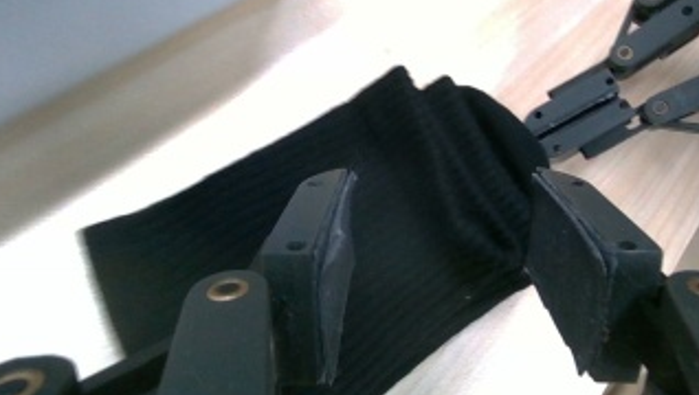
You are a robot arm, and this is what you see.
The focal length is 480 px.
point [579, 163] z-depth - 19.6 cm
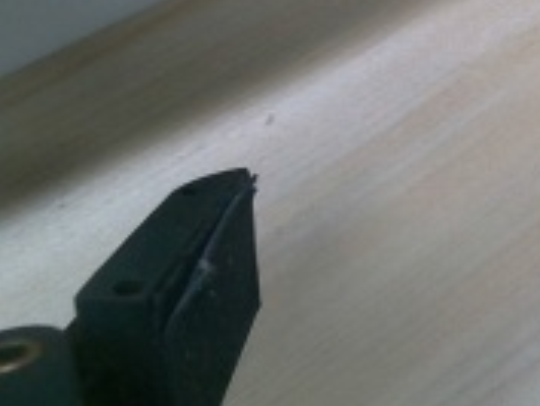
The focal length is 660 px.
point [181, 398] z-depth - 7.4 cm
